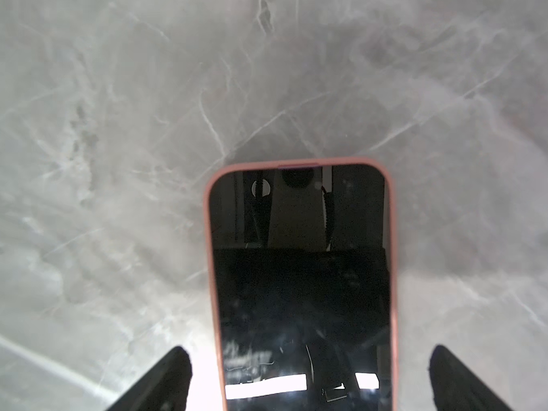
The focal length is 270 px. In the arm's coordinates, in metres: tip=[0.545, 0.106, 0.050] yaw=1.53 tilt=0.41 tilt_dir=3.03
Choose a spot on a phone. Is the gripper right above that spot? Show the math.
Phone: at (300, 285)
Spot straight below the gripper: (301, 324)
Offset right in the picture ≈ 0.000 m
Offset up in the picture ≈ 0.017 m
Picture right, in the arm's axes = (cos(yaw), sin(yaw)) = (cos(1.53), sin(1.53)) = (0.041, 0.999)
Picture up, in the arm's axes = (-sin(yaw), cos(yaw)) = (-0.999, 0.041)
Move = offset right * picture right + offset up * picture up = 0.000 * (0.041, 0.999) + 0.017 * (-0.999, 0.041) = (-0.017, 0.001) m
Target = tip + move = (0.545, 0.106) + (-0.017, 0.001) = (0.528, 0.107) m
Distance to move = sqrt((-0.017)^2 + 0.001^2) = 0.017 m
Lined up (within 0.02 m)? 0.017 < 0.02, so yes
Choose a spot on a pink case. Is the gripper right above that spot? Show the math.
Pink case: at (210, 261)
Spot straight below the gripper: (301, 324)
Offset right in the picture ≈ -0.038 m
Offset up in the picture ≈ 0.027 m
Picture right, in the arm's axes = (cos(yaw), sin(yaw)) = (cos(1.53), sin(1.53)) = (0.041, 0.999)
Picture up, in the arm's axes = (-sin(yaw), cos(yaw)) = (-0.999, 0.041)
Move = offset right * picture right + offset up * picture up = -0.038 * (0.041, 0.999) + 0.027 * (-0.999, 0.041) = (-0.029, -0.037) m
Target = tip + move = (0.545, 0.106) + (-0.029, -0.037) = (0.516, 0.069) m
Distance to move = sqrt((-0.029)^2 + (-0.037)^2) = 0.047 m
Lined up (within 0.02 m)? 0.047 >= 0.02, so no
